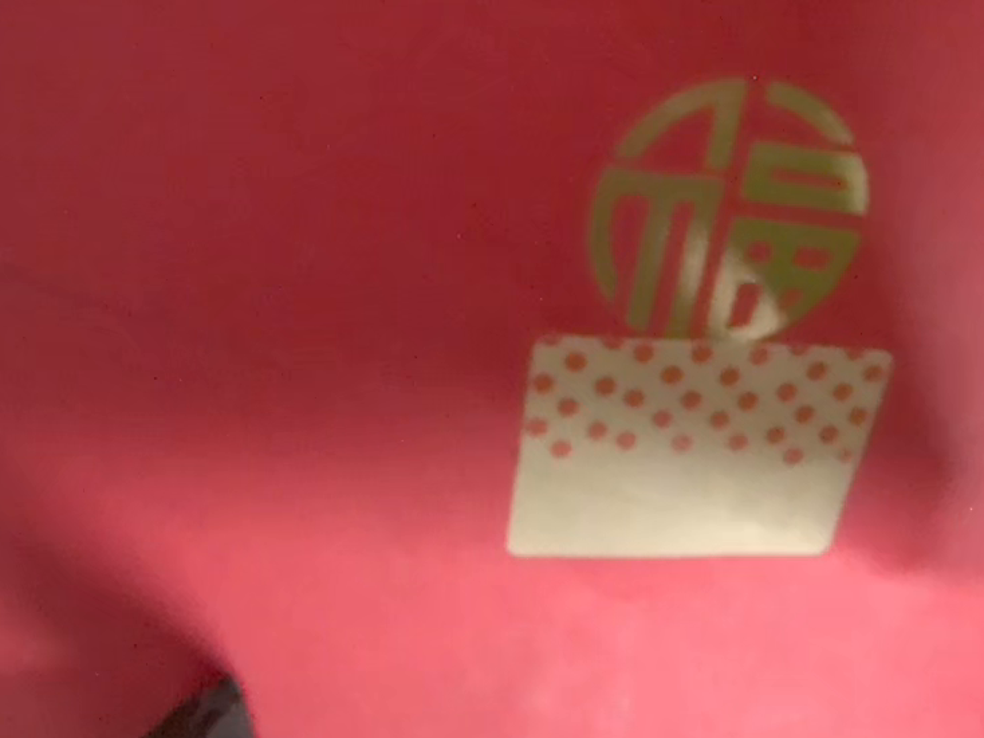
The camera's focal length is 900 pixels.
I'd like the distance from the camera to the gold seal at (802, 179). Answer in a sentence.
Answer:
In this image, the depth of the gold seal at (802, 179) is roughly 7.8 centimetres.
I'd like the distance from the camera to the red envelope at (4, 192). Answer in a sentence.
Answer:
In this image, the depth of the red envelope at (4, 192) is roughly 6.6 centimetres.
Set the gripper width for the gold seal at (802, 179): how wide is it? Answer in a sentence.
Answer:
In reality, the gold seal at (802, 179) is 2.5 centimetres wide.
